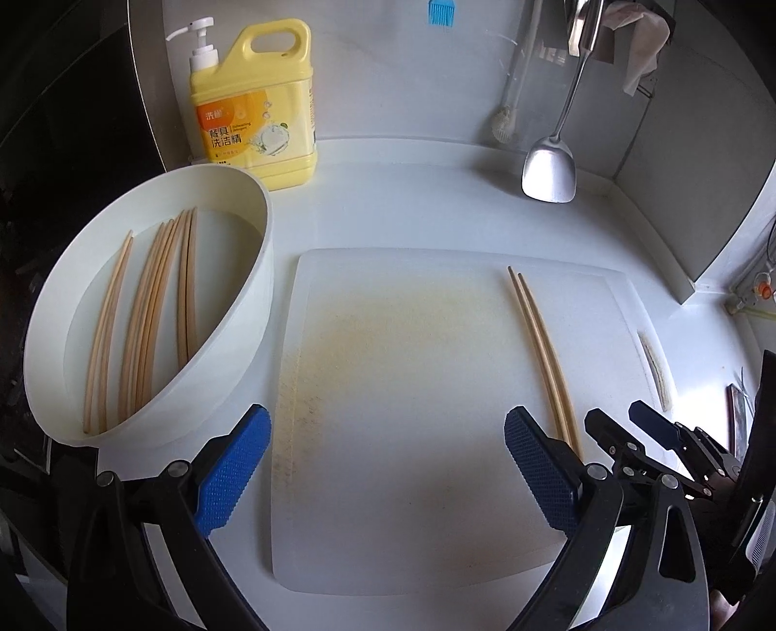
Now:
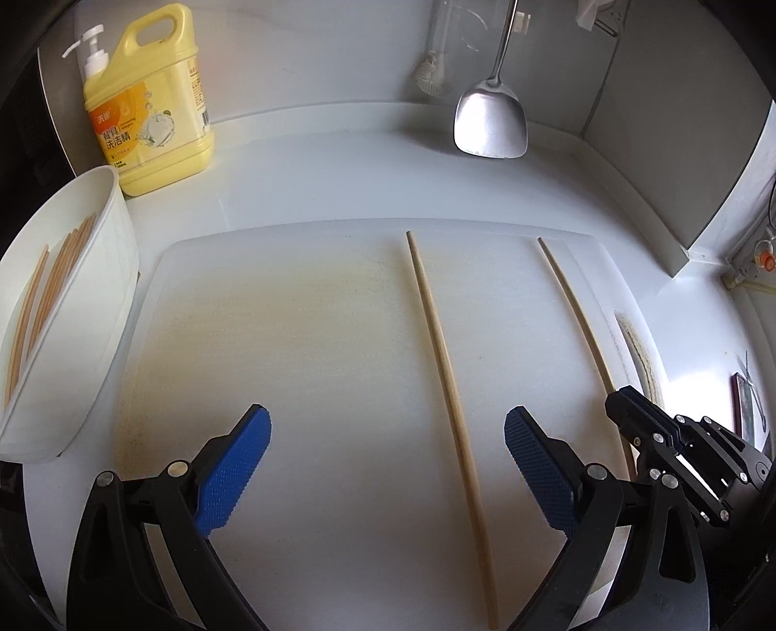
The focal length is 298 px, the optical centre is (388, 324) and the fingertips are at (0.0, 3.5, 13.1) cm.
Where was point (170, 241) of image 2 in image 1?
[299, 247]
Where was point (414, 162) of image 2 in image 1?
[492, 202]
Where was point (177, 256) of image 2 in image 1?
[319, 262]
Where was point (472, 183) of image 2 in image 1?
[532, 223]
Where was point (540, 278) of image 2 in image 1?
[586, 307]
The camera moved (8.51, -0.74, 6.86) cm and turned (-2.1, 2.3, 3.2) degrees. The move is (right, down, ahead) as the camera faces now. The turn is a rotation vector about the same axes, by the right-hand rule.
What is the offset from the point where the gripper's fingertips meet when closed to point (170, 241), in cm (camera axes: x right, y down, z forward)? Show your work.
Same point in image 1: (299, 247)
Lens distortion: too large to triangulate
Estimated depth ≈ 20.2 cm
Right of the camera ≈ -19.0 cm
Down from the camera ≈ -7.2 cm
From the fingertips = (right, down, depth) − fingertips = (-19.0, -7.2, 20.2) − (0.0, 3.5, 13.1) = (-19.0, -10.7, 7.1) cm
Between the fingers? no
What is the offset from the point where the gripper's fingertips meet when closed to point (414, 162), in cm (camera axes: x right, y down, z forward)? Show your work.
Same point in image 1: (492, 202)
Lens distortion: too large to triangulate
Estimated depth ≈ 28.0 cm
Right of the camera ≈ 2.7 cm
Down from the camera ≈ -17.1 cm
From the fingertips = (right, down, depth) − fingertips = (2.7, -17.1, 28.0) − (0.0, 3.5, 13.1) = (2.7, -20.6, 14.9) cm
Between the fingers? no
